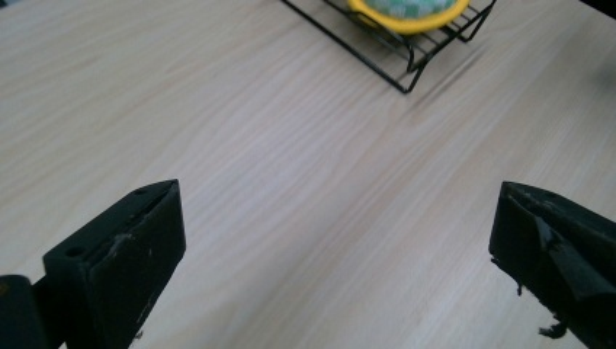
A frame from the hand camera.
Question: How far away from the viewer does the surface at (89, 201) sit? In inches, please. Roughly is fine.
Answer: Estimated at 9 in.

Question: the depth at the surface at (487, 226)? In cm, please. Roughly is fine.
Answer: It's about 24 cm away.

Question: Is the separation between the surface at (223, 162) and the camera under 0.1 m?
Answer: Nope

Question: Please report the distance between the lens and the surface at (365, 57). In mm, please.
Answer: About 308 mm from the camera.

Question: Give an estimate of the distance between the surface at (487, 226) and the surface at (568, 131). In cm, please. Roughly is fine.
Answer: They're about 14 cm apart.

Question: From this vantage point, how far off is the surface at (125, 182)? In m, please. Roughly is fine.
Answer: Maybe 0.24 m.

